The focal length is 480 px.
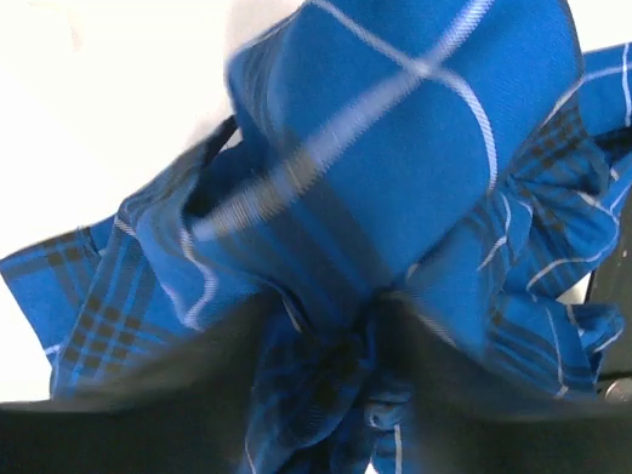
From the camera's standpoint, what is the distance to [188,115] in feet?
0.850

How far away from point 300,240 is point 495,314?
0.578ft

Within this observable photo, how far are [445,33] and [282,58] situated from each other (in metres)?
0.043

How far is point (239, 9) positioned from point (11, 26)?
10.5 centimetres

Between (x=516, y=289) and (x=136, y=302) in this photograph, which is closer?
(x=136, y=302)

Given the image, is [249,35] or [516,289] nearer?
[249,35]

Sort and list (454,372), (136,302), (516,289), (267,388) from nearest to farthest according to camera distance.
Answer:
(454,372) → (267,388) → (136,302) → (516,289)

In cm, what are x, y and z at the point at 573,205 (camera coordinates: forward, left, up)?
(28.4, -15.9, 2.0)

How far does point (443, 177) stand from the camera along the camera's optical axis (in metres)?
0.124

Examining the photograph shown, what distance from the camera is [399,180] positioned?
4.85 inches

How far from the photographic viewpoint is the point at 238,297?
135 millimetres

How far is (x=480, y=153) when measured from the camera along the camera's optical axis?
12.3 cm

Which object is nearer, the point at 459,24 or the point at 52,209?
the point at 459,24

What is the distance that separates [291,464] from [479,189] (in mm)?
91

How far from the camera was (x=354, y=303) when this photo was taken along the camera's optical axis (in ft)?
0.428

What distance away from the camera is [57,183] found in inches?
10.18

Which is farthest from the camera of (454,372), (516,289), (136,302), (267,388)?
(516,289)

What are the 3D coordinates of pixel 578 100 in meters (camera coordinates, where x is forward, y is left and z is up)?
(0.289, -0.165, 0.086)

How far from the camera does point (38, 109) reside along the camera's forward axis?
246 mm

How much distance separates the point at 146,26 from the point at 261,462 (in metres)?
0.217

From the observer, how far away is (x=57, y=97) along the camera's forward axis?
24.5 centimetres

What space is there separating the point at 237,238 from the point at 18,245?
0.636 ft

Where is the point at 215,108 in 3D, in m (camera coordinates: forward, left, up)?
(0.260, 0.054, 0.069)
